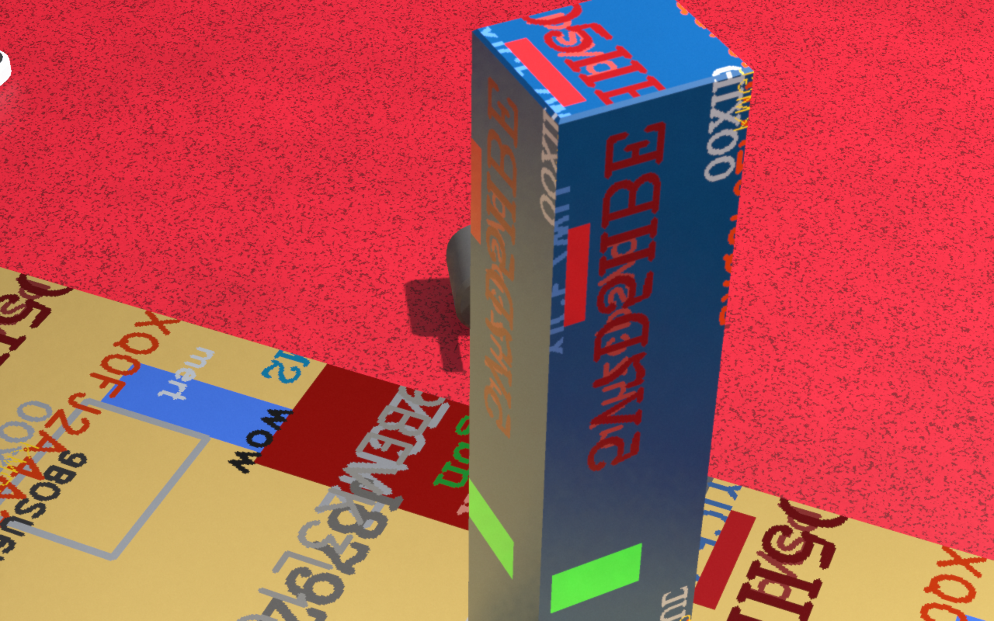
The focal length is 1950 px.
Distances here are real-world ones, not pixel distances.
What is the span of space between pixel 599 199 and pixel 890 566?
0.719ft

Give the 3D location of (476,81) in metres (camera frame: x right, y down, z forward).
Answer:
(-0.004, -0.045, 0.385)

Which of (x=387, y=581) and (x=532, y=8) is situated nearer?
(x=387, y=581)

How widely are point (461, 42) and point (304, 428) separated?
22.6 centimetres

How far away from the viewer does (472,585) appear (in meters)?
0.477

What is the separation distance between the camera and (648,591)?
1.488 ft

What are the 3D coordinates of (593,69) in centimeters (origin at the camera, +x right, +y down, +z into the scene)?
(1.8, -4.6, 36.8)

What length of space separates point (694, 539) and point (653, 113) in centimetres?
12.5

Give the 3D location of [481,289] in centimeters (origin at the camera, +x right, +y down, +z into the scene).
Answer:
(-0.3, -0.5, 41.5)

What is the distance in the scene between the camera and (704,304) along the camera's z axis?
1.323 ft

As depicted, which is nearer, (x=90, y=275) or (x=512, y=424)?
(x=512, y=424)

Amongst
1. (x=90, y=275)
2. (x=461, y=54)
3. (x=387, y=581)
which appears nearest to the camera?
(x=387, y=581)

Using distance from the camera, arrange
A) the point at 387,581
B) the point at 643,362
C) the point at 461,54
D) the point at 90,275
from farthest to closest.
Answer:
the point at 461,54 → the point at 90,275 → the point at 387,581 → the point at 643,362

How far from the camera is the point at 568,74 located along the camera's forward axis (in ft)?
1.204

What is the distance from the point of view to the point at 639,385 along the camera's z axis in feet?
1.341

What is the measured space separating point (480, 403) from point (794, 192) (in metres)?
0.280

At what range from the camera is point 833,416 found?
0.596 metres

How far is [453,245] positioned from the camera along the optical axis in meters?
0.626

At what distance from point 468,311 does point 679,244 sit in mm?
232

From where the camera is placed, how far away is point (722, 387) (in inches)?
23.84

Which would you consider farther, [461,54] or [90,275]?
[461,54]

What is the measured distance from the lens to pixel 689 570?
456 mm

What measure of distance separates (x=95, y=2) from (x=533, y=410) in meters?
0.433
